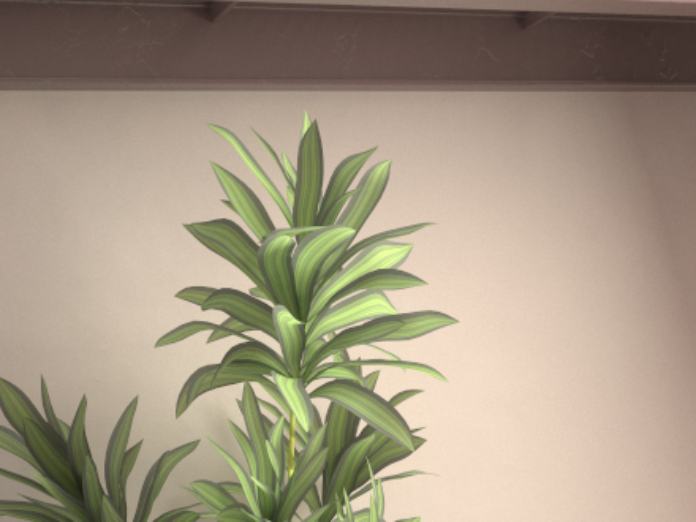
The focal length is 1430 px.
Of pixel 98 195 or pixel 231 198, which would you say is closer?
pixel 231 198

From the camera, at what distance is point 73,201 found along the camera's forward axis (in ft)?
11.9

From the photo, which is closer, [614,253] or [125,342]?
[125,342]

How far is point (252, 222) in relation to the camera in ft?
10.2

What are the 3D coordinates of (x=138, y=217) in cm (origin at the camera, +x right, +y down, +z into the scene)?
(-49, -9, 368)

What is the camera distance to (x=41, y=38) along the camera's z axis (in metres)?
3.65

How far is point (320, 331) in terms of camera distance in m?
3.20

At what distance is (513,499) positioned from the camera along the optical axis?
3969mm

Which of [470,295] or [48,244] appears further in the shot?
[470,295]

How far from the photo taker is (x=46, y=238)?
358 cm

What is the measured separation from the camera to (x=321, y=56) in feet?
12.9

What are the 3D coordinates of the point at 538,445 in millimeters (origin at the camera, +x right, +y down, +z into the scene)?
(522, 485, 4032)

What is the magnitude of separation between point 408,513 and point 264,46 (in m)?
1.18

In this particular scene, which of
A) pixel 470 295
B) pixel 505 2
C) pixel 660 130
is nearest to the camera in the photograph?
pixel 505 2

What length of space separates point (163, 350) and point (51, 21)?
75 cm

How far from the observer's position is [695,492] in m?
4.22

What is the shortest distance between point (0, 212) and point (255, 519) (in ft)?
3.45

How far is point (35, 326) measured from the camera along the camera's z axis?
11.6 ft

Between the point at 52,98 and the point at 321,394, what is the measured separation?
1022mm

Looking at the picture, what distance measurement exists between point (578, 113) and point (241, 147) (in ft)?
4.52

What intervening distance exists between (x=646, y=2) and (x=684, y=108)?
978mm

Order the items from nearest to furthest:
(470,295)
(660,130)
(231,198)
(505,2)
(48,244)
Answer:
(231,198), (505,2), (48,244), (470,295), (660,130)

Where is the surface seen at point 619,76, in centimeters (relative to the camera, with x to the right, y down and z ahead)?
(76, -50, 431)
